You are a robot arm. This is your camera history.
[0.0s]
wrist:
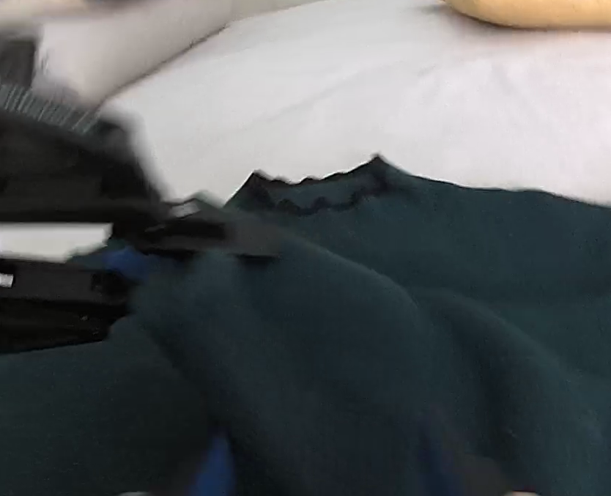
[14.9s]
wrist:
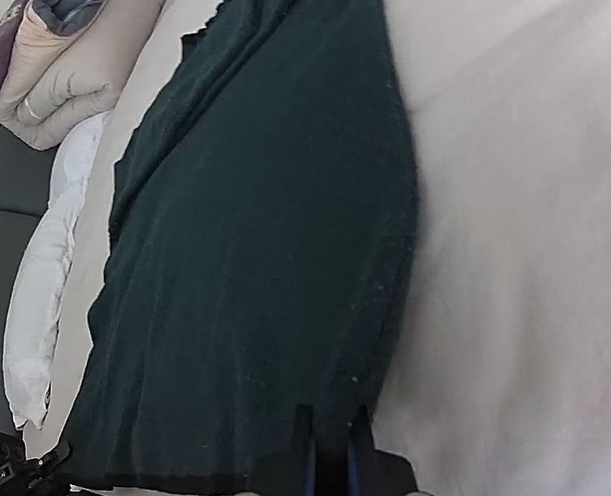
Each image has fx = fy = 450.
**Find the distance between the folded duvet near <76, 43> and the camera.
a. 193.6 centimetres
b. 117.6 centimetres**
b

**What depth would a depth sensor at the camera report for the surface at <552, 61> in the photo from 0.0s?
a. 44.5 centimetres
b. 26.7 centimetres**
a

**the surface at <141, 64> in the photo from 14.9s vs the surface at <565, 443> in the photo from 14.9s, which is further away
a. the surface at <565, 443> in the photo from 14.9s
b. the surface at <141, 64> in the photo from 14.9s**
b

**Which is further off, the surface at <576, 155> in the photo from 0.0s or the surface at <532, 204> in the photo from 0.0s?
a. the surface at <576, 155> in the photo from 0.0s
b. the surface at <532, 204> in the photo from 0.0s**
a

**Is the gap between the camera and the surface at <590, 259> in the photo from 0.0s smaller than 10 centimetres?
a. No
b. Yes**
a

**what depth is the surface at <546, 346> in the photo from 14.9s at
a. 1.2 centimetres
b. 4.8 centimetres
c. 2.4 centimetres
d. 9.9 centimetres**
d

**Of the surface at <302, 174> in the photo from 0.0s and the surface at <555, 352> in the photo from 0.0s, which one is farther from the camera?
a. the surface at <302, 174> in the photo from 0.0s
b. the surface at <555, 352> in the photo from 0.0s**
a

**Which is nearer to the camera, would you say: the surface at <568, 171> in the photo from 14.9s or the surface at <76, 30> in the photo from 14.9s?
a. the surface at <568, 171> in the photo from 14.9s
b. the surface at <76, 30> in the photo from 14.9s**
a

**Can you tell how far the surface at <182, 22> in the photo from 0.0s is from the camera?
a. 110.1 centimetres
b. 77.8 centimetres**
a

